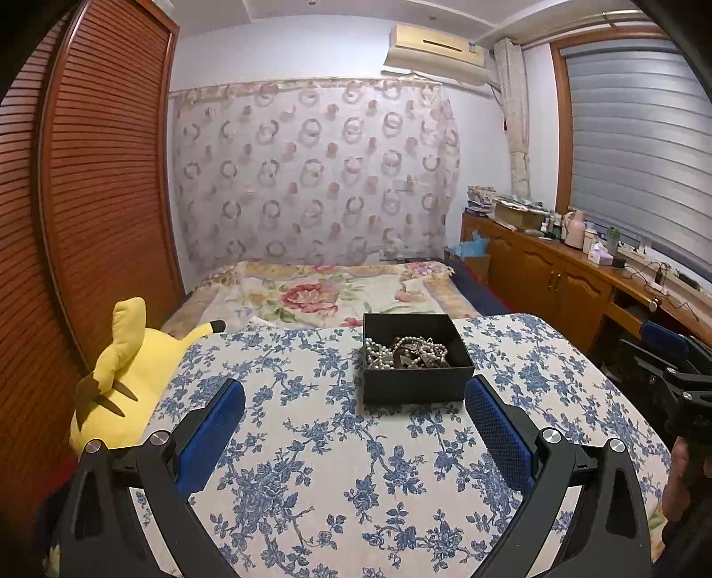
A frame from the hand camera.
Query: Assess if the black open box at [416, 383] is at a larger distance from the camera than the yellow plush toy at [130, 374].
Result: no
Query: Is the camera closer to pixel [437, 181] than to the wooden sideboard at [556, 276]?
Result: no
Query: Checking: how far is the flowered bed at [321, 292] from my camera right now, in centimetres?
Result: Its depth is about 125.7 cm.
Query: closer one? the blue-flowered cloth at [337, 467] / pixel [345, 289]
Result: The blue-flowered cloth at [337, 467] is nearer the lens.
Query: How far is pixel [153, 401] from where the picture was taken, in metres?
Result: Somewhere near 0.421 m.
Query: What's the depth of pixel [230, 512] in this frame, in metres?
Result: 0.174 m.
